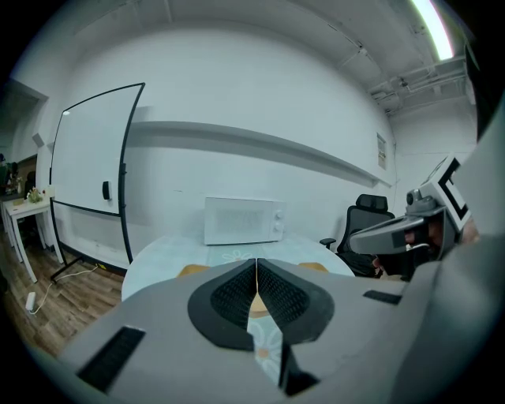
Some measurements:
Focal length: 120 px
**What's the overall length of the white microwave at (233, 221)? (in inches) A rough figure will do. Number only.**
17

